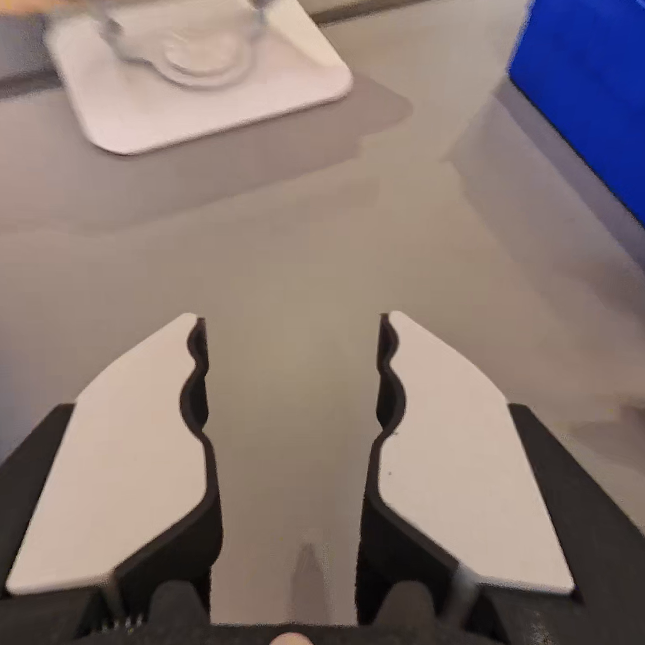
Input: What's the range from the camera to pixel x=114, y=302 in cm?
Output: Roughly 28.6 cm.
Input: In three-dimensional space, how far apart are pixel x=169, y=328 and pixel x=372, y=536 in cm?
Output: Roughly 7.2 cm.
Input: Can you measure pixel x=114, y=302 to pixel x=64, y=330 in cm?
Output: Roughly 3.5 cm.
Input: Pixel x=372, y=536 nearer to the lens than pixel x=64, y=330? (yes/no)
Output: Yes.
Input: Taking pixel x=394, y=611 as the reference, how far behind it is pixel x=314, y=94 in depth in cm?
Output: Roughly 33.8 cm.
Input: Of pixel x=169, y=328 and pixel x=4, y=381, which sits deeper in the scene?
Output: Pixel x=4, y=381.
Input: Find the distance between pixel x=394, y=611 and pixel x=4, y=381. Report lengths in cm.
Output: Roughly 28.0 cm.
